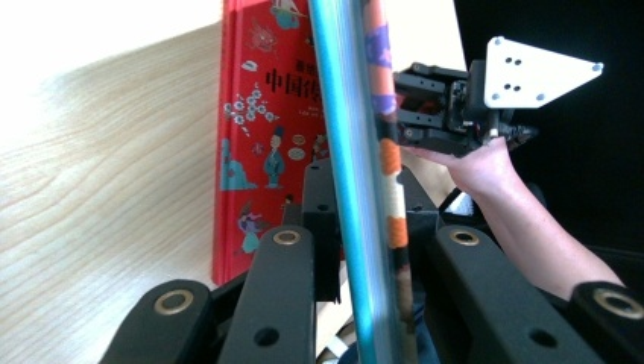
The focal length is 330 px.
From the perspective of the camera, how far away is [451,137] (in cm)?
27.4

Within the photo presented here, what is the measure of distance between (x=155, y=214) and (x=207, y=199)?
1.41 inches

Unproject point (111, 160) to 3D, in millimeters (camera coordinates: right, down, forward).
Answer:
(-126, -13, 197)

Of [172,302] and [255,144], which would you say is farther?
[255,144]

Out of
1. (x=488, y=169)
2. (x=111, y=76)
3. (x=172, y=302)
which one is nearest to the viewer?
(x=172, y=302)

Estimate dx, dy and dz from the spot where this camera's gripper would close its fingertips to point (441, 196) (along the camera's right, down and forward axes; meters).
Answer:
(0.157, 0.018, 0.349)

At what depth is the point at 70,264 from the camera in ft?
0.61

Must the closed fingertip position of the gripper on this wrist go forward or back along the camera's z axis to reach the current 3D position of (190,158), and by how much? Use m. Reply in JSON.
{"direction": "forward", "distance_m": 0.117}

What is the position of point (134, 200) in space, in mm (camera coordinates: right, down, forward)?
(-118, 12, 207)

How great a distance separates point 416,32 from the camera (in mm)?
398

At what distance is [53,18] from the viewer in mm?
175

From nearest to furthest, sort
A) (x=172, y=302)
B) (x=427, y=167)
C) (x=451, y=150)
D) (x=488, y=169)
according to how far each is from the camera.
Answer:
1. (x=172, y=302)
2. (x=451, y=150)
3. (x=488, y=169)
4. (x=427, y=167)

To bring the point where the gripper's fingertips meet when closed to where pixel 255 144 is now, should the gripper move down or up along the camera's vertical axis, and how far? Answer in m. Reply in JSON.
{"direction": "up", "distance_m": 0.030}

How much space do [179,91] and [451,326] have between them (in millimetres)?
215

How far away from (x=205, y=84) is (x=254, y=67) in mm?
38

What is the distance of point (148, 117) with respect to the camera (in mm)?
209

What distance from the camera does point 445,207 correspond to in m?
0.47

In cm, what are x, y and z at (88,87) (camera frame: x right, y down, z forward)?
(-13.3, -5.4, 18.7)

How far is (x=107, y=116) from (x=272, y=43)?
127mm

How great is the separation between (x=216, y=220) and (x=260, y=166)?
0.171 ft

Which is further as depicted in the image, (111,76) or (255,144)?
(255,144)

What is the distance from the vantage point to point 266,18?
0.25 meters

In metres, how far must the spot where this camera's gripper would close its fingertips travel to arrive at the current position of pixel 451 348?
0.06

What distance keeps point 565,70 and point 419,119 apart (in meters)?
0.10

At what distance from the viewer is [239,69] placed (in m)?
0.24

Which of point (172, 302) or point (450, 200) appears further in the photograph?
point (450, 200)

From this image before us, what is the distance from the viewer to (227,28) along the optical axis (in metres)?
0.23
